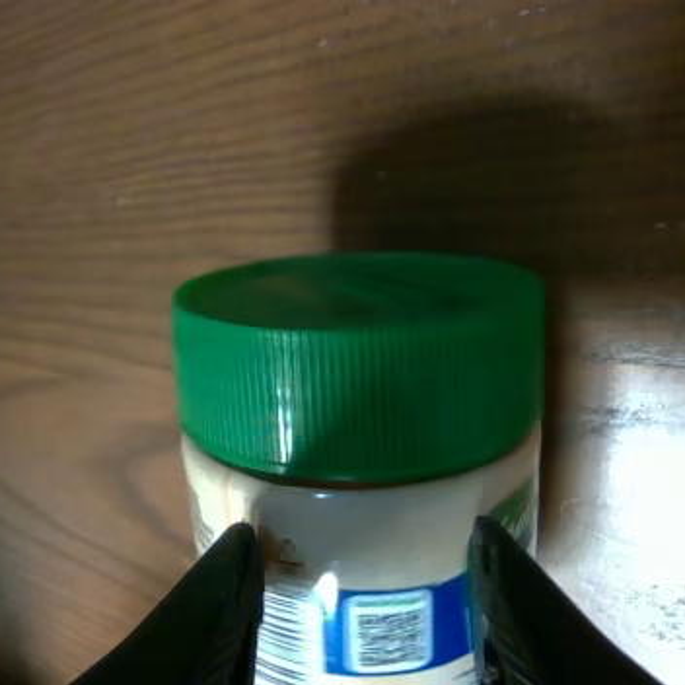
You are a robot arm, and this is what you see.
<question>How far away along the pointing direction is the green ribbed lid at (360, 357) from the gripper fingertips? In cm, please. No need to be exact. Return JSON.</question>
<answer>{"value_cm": 1}</answer>
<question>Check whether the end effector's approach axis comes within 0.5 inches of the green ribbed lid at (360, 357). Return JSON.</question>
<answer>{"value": false}</answer>
